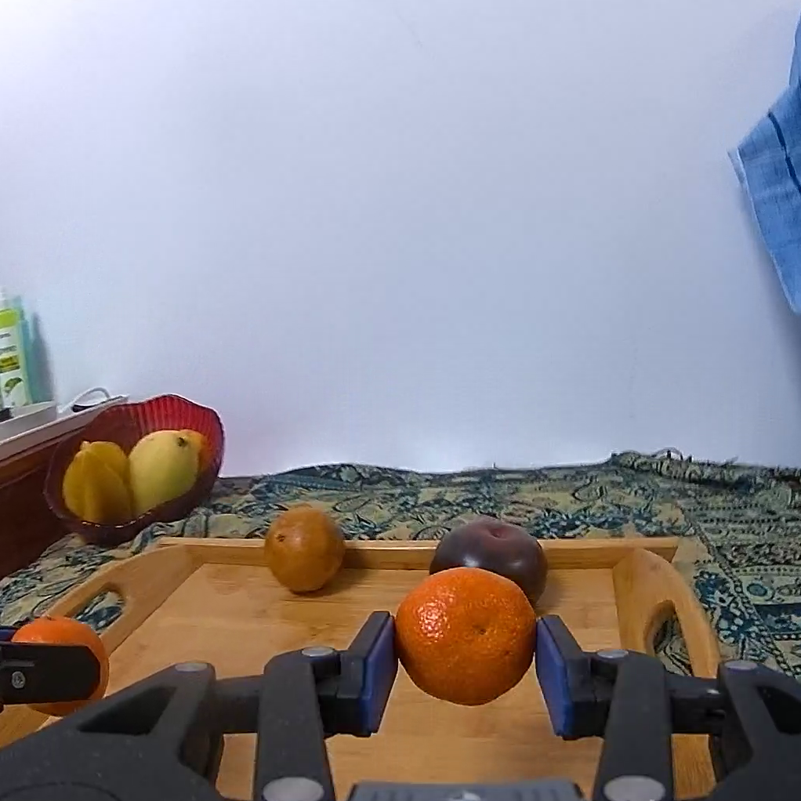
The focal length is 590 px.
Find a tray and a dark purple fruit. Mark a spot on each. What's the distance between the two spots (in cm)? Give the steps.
Tray: pixel (209, 601), depth ≈ 36.2 cm
Dark purple fruit: pixel (493, 545), depth ≈ 31.5 cm
Gap across the image ≈ 19.3 cm
Depth gap = 36.2 - 31.5 = 4.7 cm
Total distance = sqrt(gap across the image^2 + depth gap^2) = sqrt(19.3^2 + 4.7^2) = 19.9 cm
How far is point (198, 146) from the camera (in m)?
0.65
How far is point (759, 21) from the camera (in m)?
0.51
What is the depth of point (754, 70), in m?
0.54
